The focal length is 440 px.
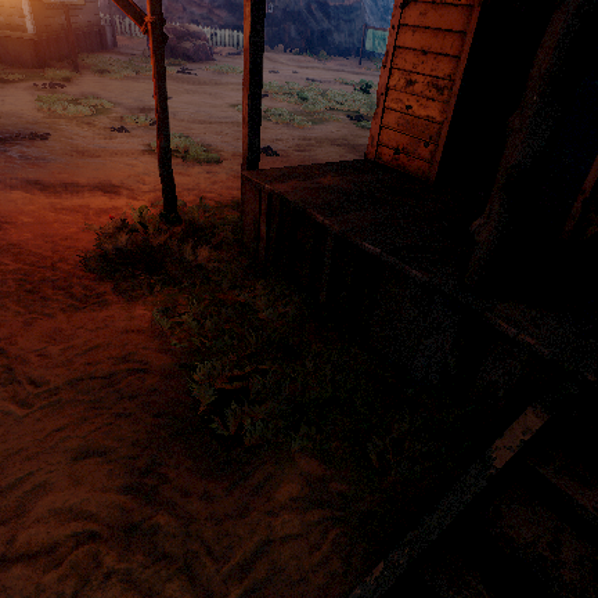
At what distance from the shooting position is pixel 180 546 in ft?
7.85

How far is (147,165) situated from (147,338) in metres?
5.21

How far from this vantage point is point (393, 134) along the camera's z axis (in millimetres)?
5712

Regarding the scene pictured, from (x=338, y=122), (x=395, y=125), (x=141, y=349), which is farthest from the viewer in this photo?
(x=338, y=122)

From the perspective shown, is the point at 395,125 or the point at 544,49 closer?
the point at 544,49

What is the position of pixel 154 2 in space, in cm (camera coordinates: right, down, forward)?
(-148, -303, 490)

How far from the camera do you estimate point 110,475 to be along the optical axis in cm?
275

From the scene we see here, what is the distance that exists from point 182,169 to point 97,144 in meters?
2.05

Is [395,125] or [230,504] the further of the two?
[395,125]

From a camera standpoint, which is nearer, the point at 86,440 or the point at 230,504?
the point at 230,504

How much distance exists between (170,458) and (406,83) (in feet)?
15.9

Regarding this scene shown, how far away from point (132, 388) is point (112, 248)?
1.87 metres

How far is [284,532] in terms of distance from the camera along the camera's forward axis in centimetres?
250

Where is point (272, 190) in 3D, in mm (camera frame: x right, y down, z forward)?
(-267, -1085, 4647)

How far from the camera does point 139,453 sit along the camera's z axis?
2911 mm

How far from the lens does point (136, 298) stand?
14.8 feet

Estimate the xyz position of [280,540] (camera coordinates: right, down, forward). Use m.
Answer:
(-0.11, 1.41, 2.47)

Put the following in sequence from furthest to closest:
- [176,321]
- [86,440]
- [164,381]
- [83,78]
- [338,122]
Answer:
1. [83,78]
2. [338,122]
3. [176,321]
4. [164,381]
5. [86,440]

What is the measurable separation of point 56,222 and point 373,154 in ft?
13.8

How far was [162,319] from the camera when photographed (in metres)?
4.09

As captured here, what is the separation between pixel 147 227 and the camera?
5427 millimetres

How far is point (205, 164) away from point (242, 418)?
21.4 ft

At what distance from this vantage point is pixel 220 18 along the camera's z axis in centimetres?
2924
